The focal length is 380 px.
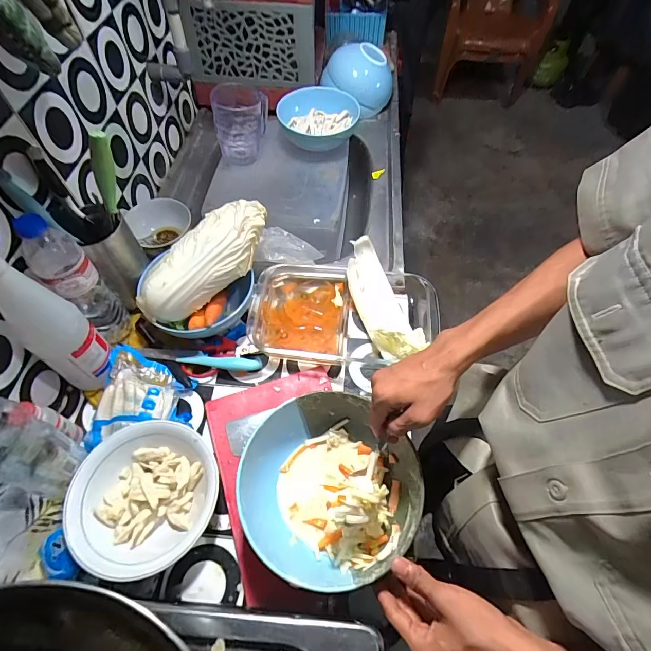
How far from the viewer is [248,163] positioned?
762 millimetres

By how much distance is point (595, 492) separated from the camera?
26.9 centimetres

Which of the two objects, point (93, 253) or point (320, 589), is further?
point (93, 253)

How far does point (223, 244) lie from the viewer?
539 millimetres

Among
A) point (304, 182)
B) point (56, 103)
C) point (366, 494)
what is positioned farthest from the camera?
point (304, 182)

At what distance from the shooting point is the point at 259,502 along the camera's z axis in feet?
1.451

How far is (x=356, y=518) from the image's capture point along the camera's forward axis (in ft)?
1.287

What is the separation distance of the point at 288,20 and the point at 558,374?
0.761 metres

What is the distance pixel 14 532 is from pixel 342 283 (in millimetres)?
546

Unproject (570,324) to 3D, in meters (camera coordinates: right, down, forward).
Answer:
(0.194, -0.001, 0.301)

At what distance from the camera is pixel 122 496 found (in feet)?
1.528

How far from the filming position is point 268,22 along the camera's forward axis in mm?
704

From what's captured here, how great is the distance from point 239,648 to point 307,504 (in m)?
0.160

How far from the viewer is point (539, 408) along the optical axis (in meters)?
0.322

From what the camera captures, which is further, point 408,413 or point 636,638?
point 408,413

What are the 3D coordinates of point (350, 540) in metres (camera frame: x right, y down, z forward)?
(0.028, 0.243, 0.431)

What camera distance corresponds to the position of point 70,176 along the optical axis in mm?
525

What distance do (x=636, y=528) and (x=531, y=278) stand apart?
0.240 meters

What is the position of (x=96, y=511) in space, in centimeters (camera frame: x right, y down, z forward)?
(-26.8, 21.8, 44.7)

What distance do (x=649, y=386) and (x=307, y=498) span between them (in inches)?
14.50

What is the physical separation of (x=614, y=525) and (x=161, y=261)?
564 millimetres

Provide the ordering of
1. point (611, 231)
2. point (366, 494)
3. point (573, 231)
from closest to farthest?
1. point (611, 231)
2. point (366, 494)
3. point (573, 231)

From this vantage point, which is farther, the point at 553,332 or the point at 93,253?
the point at 93,253
